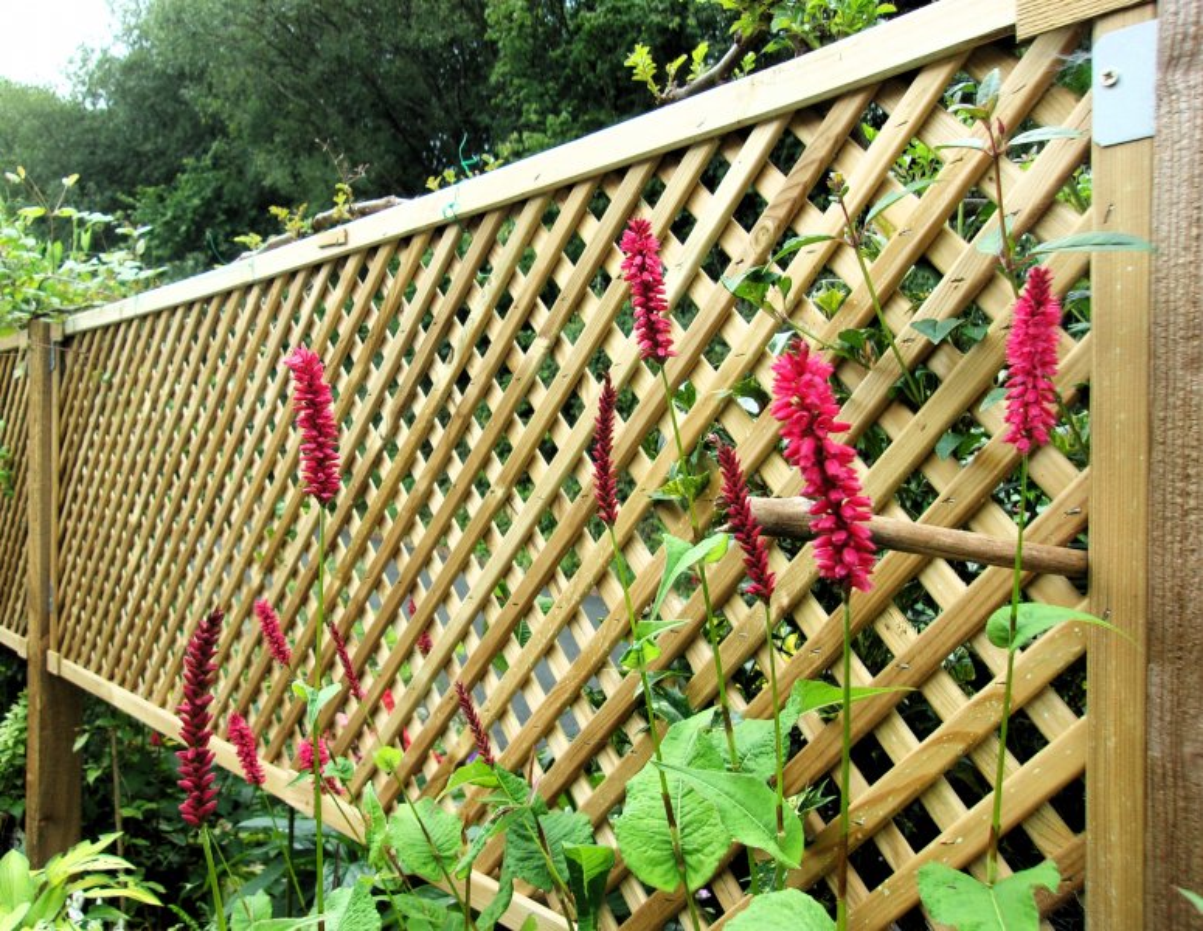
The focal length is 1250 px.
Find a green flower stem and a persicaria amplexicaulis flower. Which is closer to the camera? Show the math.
Green flower stem: pixel (1008, 680), depth ≈ 58.9 cm
Persicaria amplexicaulis flower: pixel (825, 467), depth ≈ 53.4 cm
Compare the depths: 53.4 < 58.9
Answer: persicaria amplexicaulis flower
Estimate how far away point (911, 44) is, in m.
0.72
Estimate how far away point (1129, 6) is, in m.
0.63
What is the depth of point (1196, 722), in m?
0.61
